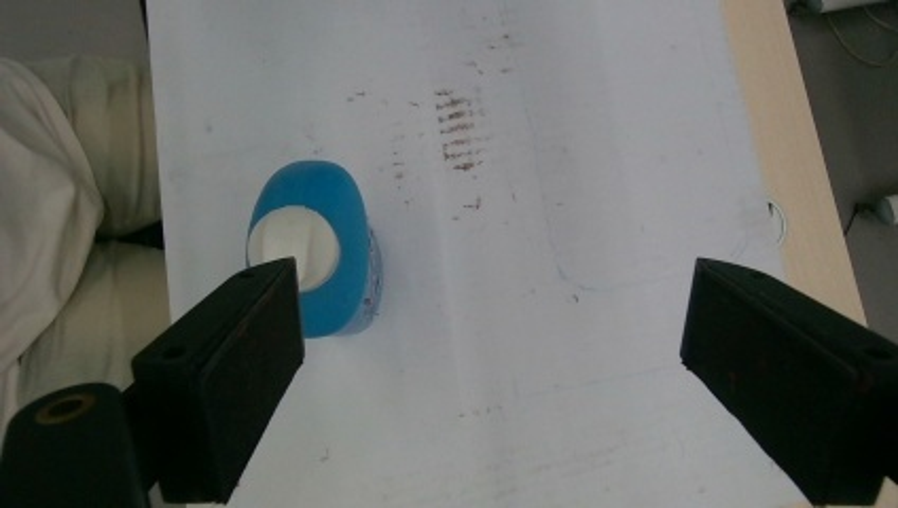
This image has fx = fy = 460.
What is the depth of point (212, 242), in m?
0.36
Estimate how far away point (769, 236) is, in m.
0.41
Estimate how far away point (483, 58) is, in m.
0.40
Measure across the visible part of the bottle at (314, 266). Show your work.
Actual size ~ 8.0 cm
Endpoints: (302, 164), (323, 334)
Size in the image = sqrt((323 - 302)**2 + (334 - 164)**2) = 171 px
